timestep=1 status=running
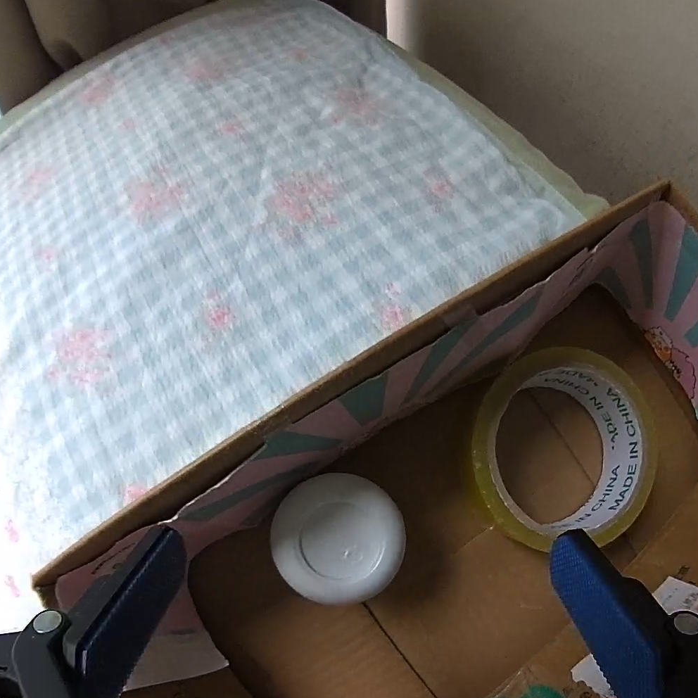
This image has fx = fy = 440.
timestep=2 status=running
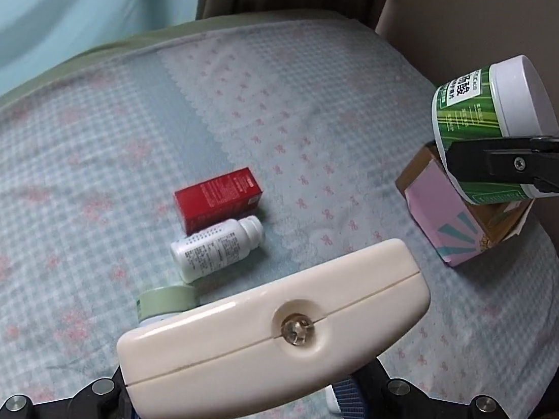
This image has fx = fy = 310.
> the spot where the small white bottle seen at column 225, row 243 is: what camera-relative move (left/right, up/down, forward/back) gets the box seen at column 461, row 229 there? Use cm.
32.2 centimetres left; 2.1 centimetres down; 2.3 centimetres back
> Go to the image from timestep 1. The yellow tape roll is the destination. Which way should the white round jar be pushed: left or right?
right
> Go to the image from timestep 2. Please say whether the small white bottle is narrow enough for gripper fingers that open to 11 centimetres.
yes
